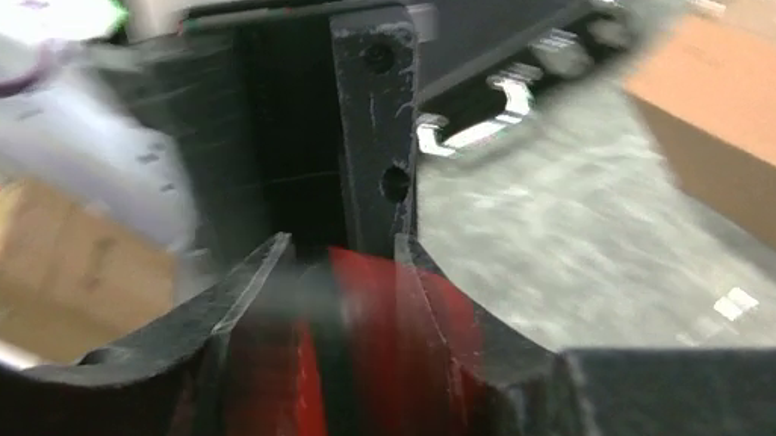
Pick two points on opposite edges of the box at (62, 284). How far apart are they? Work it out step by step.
Physical size: about 17.5 cm
Opposite edges: (34, 353), (92, 213)
Size in pixels = sqrt((92 - 34)^2 + (353 - 213)^2) = 152 px
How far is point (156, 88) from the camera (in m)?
0.146
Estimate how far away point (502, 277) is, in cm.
45.7
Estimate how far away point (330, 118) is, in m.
0.160
